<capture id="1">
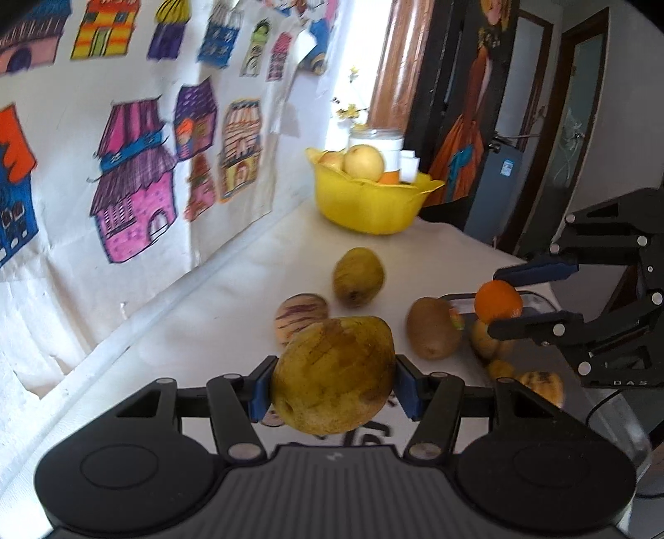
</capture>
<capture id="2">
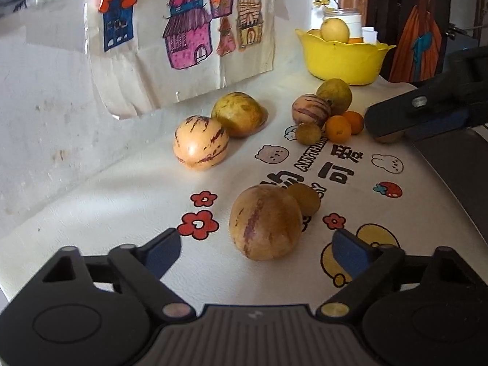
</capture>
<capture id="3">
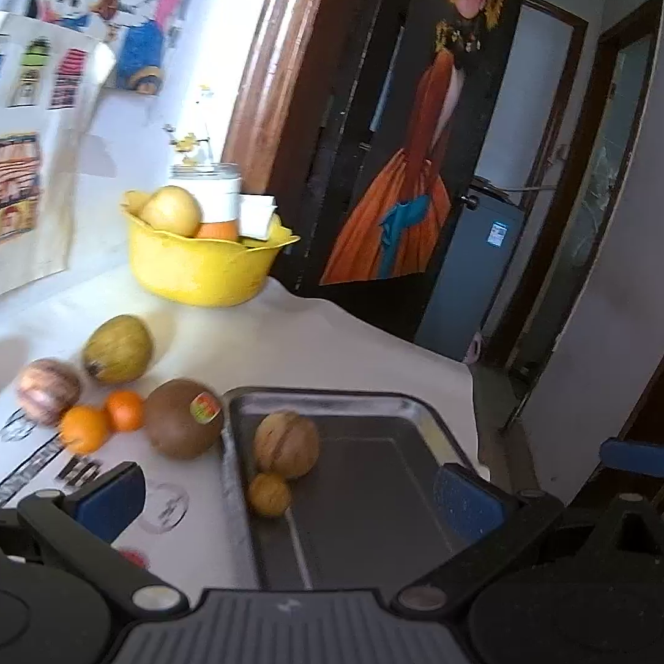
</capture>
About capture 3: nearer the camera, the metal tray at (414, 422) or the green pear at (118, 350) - The green pear.
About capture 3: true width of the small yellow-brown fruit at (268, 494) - 0.03 meters.
